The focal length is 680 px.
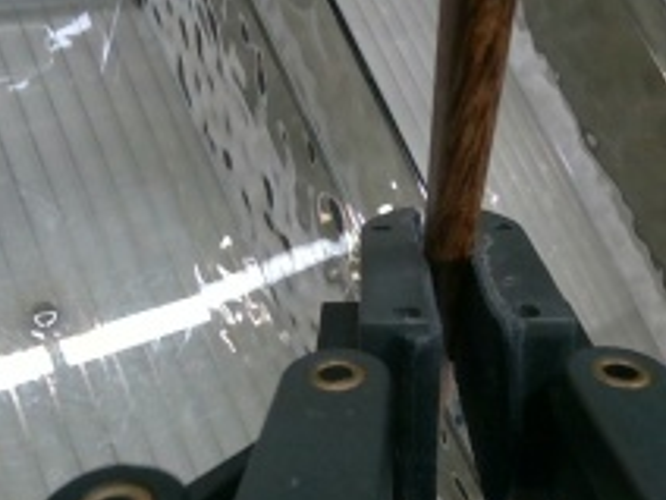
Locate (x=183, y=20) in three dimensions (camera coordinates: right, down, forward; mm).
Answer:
(-56, -87, 257)

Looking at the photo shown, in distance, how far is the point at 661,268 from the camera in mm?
325

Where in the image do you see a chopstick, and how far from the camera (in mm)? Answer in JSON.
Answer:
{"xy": [475, 45], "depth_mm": 72}

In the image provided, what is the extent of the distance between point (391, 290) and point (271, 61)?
5.55 inches

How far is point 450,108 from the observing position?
7.9cm

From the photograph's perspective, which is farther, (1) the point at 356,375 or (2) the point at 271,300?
(2) the point at 271,300

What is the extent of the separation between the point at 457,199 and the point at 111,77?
0.216 metres

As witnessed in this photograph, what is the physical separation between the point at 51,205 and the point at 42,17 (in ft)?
0.261

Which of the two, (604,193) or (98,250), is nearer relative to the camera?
(98,250)

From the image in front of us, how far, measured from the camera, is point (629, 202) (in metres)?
0.333

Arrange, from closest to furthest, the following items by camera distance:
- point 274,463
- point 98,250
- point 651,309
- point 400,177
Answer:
point 274,463
point 400,177
point 98,250
point 651,309

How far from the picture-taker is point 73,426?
21.8 cm

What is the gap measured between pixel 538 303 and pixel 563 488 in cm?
2.1

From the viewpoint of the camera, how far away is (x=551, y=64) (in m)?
0.354

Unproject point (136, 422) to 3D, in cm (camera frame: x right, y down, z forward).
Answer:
(-6.2, 5.5, 22.5)

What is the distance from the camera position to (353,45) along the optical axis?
0.219 metres

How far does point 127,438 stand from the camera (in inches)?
8.73

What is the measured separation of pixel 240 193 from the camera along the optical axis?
255 mm
